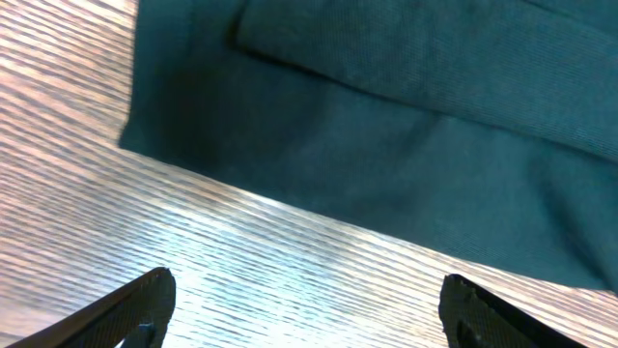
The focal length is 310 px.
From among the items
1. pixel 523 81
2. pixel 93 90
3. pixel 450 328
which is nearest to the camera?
pixel 450 328

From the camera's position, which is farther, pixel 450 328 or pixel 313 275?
pixel 313 275

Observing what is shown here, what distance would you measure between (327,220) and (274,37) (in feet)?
0.263

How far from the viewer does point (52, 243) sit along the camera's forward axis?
0.419ft

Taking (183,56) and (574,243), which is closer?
(183,56)

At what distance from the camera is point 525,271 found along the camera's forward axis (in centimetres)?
16.2

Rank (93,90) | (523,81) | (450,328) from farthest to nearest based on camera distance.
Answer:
(523,81) > (93,90) > (450,328)

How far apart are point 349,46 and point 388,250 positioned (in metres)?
0.093

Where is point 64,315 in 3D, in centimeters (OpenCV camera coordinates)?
(-10.7, 6.1, 13.4)

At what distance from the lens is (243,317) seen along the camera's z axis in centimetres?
14.6

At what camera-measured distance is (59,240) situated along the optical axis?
12.8 cm

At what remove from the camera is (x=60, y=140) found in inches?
4.74

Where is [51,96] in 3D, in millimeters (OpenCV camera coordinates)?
(-97, -30, 117)

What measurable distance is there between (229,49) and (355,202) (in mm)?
83

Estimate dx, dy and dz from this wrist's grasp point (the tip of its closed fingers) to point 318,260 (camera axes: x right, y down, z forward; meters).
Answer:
(0.005, 0.006, 0.050)

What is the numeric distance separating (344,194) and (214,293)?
0.074m

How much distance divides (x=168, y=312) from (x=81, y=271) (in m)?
0.067

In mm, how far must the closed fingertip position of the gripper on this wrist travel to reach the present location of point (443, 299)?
42

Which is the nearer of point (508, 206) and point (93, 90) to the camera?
point (93, 90)

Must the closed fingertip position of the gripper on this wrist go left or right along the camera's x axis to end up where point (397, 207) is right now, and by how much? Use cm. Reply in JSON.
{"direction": "right", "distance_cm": 4.1}

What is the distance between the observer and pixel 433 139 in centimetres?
14.1

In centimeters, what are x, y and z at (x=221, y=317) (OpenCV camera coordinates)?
(-4.1, 6.6, 14.5)

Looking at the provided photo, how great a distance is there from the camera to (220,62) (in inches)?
4.80

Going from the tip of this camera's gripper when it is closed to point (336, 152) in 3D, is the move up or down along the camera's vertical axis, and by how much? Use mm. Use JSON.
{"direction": "up", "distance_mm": 43}

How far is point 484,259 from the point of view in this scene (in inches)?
6.19

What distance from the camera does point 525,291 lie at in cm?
16.5

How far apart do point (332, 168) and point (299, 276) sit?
0.173 feet
